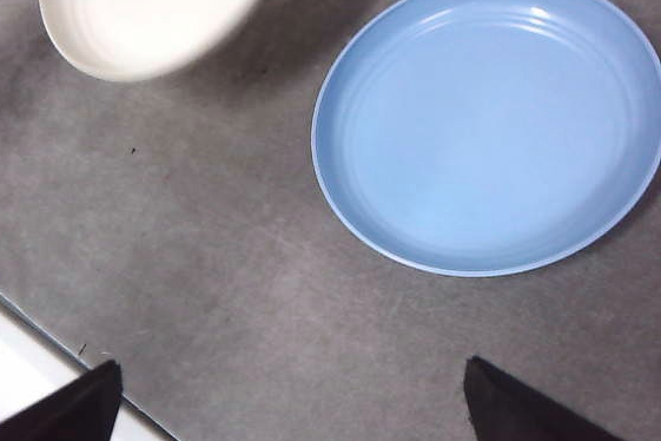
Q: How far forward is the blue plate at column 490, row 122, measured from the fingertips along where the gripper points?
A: approximately 9.4 in
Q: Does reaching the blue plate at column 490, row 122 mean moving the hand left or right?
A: right
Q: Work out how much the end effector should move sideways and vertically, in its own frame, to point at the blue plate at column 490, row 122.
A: right by 4.9 in and up by 1.0 in
